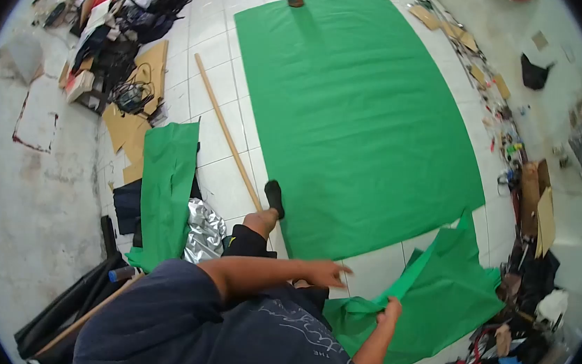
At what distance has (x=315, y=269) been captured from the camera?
1.492ft

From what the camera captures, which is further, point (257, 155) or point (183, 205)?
point (257, 155)

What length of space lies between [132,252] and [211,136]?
1.022m

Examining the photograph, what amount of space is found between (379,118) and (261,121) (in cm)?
74.6

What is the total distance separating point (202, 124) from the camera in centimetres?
142.2

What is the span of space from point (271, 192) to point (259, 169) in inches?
7.35

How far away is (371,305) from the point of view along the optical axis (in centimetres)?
53.1

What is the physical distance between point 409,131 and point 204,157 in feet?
4.583

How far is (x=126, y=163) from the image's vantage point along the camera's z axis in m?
1.456

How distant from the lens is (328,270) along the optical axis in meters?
0.476

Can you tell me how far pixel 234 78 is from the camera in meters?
1.394

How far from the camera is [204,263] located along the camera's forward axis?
318mm

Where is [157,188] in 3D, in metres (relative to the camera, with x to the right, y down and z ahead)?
(-0.858, 0.039, 1.191)

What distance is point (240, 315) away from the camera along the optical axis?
0.688ft

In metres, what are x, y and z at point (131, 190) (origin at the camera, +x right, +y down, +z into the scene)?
(-1.363, 0.066, 1.464)

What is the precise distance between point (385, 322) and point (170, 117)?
1.809 m

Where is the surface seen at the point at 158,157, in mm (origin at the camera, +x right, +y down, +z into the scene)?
(-910, -177, 1264)

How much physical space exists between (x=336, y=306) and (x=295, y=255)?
0.727 m

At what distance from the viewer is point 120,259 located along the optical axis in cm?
137.4
